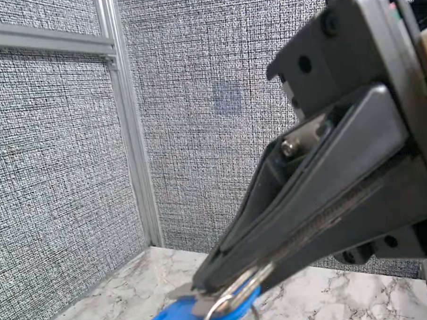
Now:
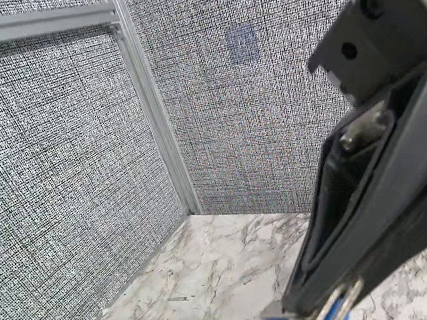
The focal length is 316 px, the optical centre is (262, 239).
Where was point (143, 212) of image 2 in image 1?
[102, 234]
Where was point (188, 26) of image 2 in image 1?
[180, 73]
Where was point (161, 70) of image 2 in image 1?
[147, 105]
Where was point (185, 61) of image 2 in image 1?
[172, 103]
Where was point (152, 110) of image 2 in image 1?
[132, 140]
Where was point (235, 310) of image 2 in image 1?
out of view
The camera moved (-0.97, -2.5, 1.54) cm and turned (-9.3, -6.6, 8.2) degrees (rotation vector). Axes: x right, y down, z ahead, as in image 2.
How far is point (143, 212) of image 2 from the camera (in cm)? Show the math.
Match in image 1: (102, 234)
Lens distortion: small
Without the rotation = (102, 234) rotated by (9.3, 6.6, -8.2) degrees = (141, 203)
Parallax in y = 203 - 212 = -9 px, too small to triangulate
Depth by eye ≈ 79.8 cm
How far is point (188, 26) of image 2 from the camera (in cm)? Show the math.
Match in image 1: (180, 73)
Lens distortion: small, but non-square pixels can throw off triangulation
Depth by eye ≈ 67.9 cm
